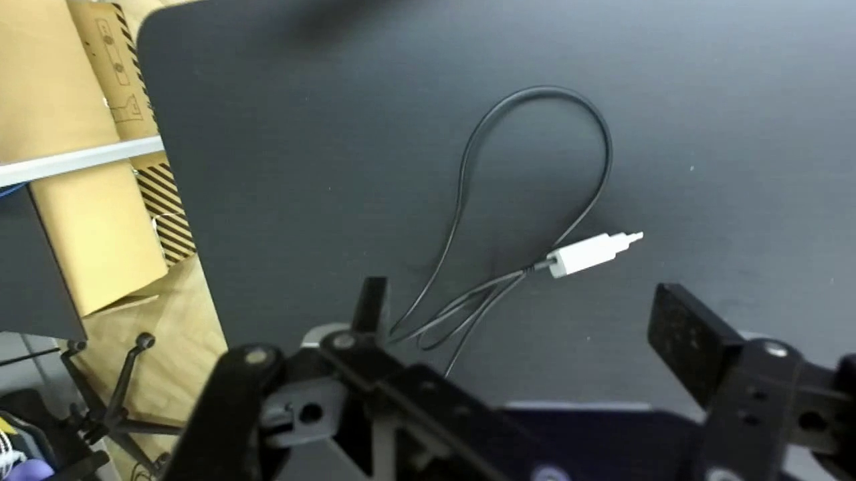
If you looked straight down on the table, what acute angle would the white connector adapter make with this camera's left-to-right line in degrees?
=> 30
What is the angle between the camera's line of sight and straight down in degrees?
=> 28
